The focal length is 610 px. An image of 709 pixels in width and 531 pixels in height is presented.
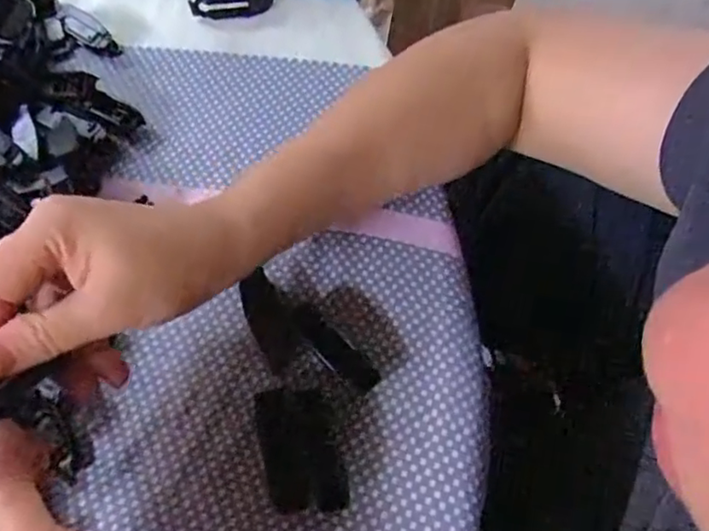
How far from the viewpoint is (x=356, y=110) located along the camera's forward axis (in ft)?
1.02

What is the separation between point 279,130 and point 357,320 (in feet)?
0.45

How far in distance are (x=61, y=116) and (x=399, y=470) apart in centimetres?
28.5

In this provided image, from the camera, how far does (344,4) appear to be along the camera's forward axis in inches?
16.82

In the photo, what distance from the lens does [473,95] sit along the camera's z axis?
1.054 feet

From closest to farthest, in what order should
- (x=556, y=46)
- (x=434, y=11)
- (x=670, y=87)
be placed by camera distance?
(x=670, y=87) → (x=556, y=46) → (x=434, y=11)

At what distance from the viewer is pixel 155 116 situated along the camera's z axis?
385 millimetres

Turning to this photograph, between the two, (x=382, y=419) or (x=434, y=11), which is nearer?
(x=382, y=419)

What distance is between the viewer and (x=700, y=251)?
0.30 meters

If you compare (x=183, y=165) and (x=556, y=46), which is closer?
(x=556, y=46)

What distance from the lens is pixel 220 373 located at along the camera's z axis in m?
0.31

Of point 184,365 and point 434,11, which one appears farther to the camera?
point 434,11

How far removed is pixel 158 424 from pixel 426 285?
15.3cm

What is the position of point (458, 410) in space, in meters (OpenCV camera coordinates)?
(0.050, 0.070, 0.293)

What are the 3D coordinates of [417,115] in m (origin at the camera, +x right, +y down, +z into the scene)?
(0.034, -0.080, 0.323)

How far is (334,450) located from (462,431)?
6.1cm

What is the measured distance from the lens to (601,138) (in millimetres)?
299

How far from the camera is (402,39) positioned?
1165 mm

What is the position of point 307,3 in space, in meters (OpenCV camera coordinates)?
(-0.033, -0.183, 0.424)

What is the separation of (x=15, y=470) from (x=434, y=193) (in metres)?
0.24

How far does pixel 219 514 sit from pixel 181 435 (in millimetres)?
42

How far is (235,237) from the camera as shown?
0.852 feet

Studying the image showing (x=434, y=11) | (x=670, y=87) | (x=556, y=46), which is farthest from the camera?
(x=434, y=11)
